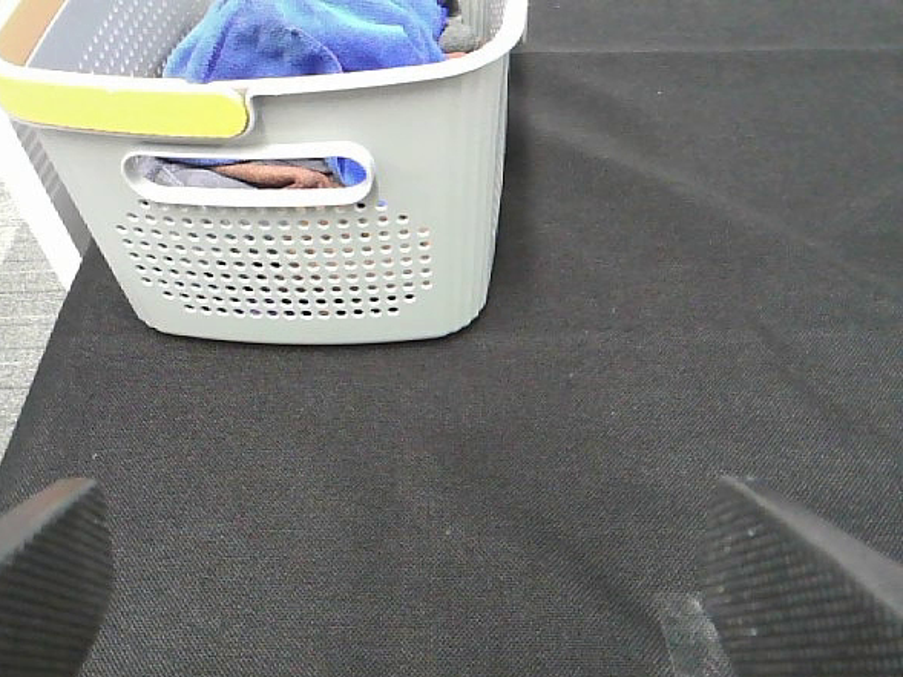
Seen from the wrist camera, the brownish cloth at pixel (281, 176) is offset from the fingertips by 7.8 cm to the left.
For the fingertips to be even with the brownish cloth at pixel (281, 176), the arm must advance 39.6 cm.
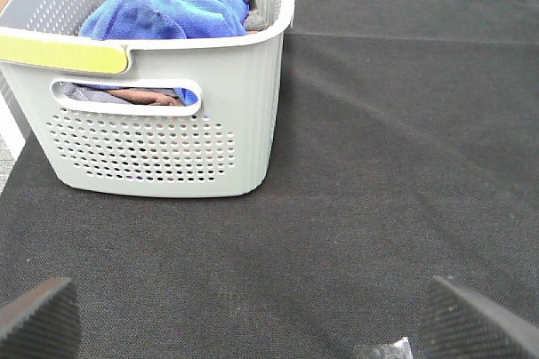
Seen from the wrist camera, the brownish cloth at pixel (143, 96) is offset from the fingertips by 11.5 cm to the left.
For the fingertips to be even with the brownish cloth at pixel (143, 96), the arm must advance 39.2 cm.
